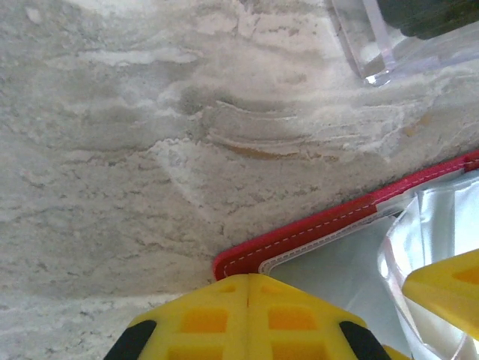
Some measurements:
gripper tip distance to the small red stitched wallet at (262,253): 1.3 centimetres.
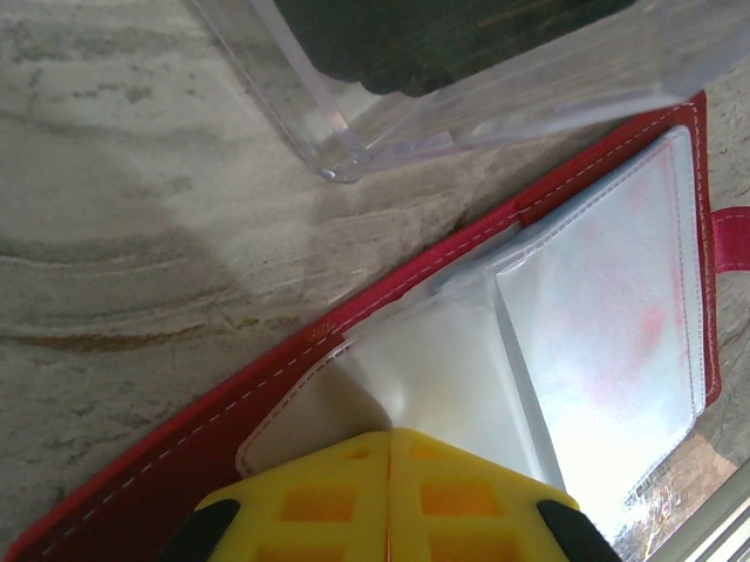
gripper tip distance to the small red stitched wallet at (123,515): 4.7 centimetres.
